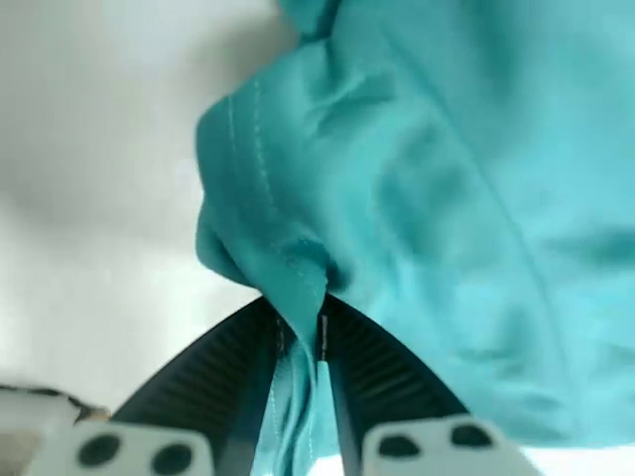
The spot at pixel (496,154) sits 10.9 cm from the camera.
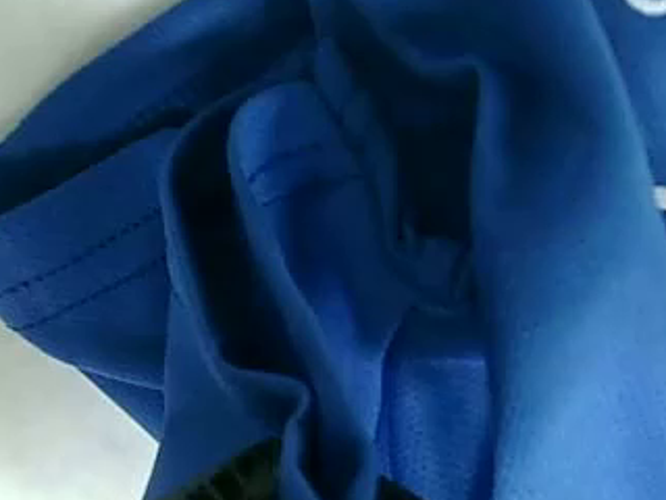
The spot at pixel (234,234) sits 14.4 cm from the camera.
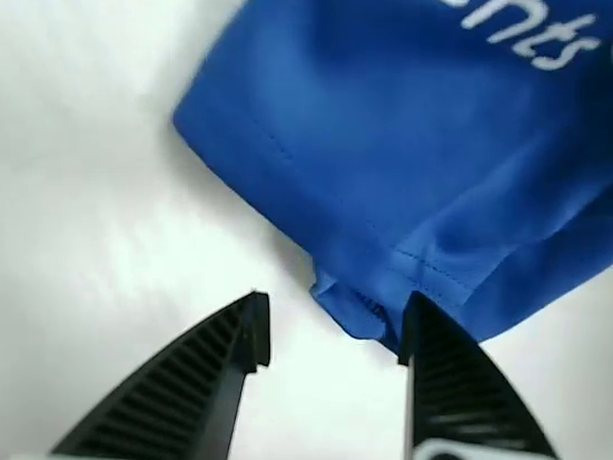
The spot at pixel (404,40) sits 12.9 cm from the camera.
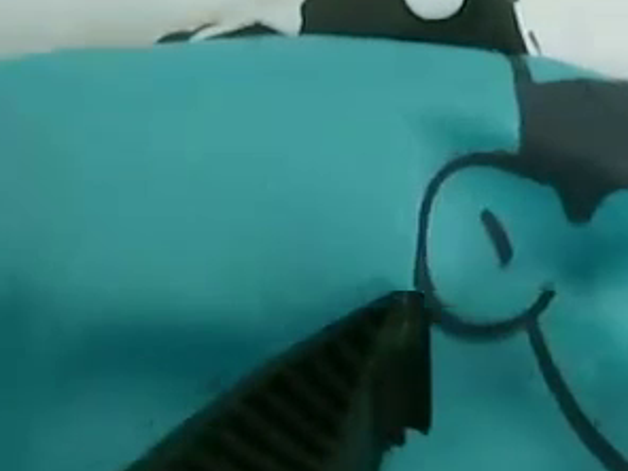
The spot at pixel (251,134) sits 14.0 cm from the camera.
